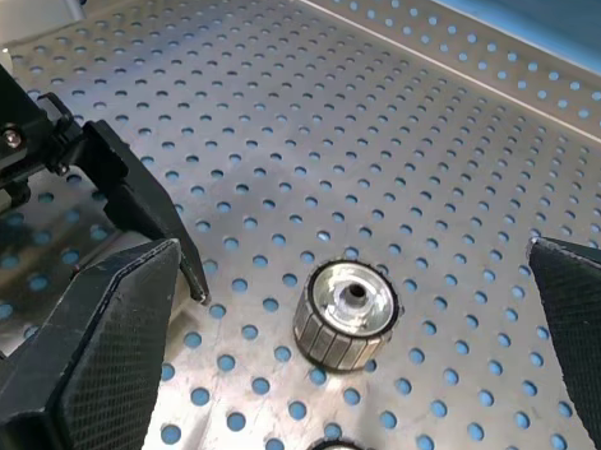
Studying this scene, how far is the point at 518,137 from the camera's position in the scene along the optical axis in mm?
324

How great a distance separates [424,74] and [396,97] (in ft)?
0.14

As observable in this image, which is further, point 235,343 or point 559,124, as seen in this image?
point 559,124

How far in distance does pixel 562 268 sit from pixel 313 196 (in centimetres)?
16.7

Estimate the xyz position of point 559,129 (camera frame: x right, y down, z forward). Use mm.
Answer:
(180, -66, 344)

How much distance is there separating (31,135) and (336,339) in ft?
0.39

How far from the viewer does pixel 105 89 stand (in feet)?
0.89

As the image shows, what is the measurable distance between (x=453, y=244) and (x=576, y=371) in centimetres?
16.8

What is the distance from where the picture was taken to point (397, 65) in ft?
1.16

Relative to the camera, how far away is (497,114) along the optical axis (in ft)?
1.11

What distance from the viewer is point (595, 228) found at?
0.28m

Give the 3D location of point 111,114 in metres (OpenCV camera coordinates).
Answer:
(-0.099, -0.058, 0.260)

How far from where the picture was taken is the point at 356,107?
309 mm

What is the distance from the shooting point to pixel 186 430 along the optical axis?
169 millimetres

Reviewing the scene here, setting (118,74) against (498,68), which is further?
(498,68)

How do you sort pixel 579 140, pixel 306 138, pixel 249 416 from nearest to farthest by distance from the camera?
pixel 249 416 → pixel 306 138 → pixel 579 140

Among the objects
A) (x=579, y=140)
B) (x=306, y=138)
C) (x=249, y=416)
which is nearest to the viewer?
(x=249, y=416)

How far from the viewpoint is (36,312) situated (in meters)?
0.18

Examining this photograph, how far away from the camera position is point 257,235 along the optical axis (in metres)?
0.23

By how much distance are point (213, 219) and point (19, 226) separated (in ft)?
0.26

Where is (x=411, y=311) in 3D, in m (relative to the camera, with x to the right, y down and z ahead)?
(0.049, 0.038, 0.222)

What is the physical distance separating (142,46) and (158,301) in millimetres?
258

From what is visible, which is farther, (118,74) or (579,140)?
(579,140)
